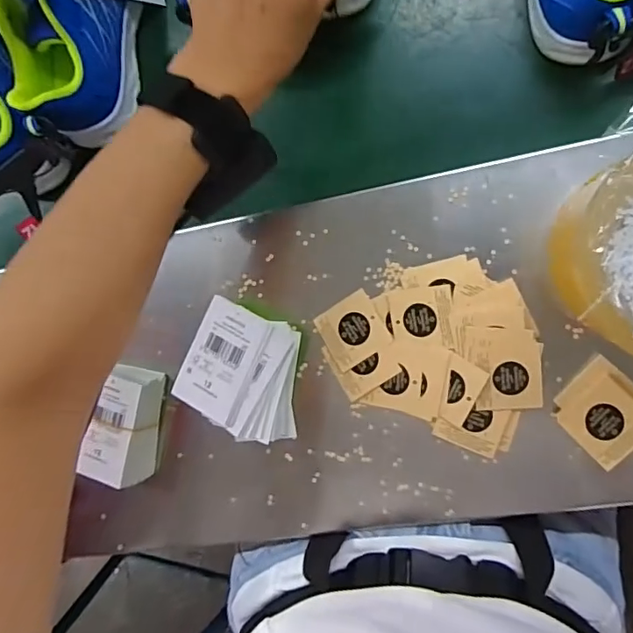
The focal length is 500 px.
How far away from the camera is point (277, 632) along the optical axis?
1.125ft

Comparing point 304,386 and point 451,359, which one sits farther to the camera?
point 304,386

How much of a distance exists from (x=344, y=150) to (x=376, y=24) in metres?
0.10

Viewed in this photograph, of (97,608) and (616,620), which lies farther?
(97,608)

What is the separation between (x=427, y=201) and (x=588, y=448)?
193mm

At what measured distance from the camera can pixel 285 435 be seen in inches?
14.95

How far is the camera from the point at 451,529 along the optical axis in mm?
363

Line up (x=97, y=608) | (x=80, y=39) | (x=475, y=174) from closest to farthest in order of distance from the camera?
(x=475, y=174), (x=80, y=39), (x=97, y=608)

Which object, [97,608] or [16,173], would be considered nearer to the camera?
[16,173]

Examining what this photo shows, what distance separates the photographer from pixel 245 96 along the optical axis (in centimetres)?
27.6

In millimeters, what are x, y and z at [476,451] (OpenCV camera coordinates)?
(110, 91, 341)

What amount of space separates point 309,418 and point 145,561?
113.4 cm

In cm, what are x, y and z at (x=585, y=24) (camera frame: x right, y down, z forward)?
(15.9, -17.2, 26.0)

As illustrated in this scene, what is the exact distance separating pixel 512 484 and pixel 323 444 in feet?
0.68

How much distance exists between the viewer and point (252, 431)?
0.37 meters

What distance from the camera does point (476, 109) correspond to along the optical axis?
347mm

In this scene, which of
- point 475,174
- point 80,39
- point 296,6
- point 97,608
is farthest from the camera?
point 97,608

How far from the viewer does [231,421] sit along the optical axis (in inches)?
14.54

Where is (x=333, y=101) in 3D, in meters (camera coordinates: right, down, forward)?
(0.014, -0.165, 0.366)

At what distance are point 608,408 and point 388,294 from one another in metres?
0.16

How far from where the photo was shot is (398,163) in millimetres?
371

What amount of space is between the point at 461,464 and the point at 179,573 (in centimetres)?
108.9

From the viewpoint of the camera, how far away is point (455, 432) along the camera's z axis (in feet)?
1.12
